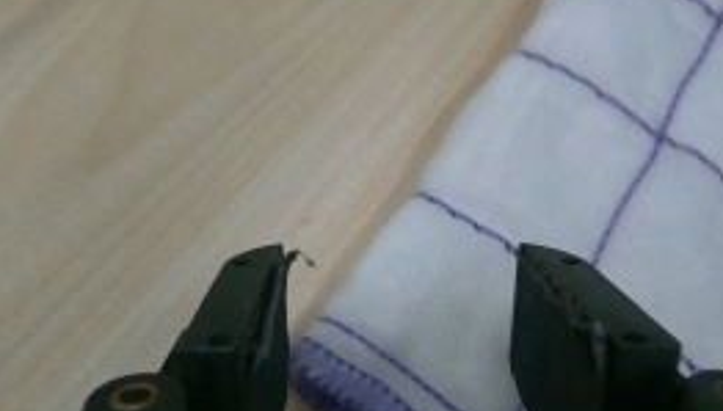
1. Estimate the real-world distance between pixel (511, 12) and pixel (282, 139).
7.1 centimetres
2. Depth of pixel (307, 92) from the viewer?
14.6 centimetres
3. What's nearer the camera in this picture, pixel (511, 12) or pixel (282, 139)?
pixel (282, 139)
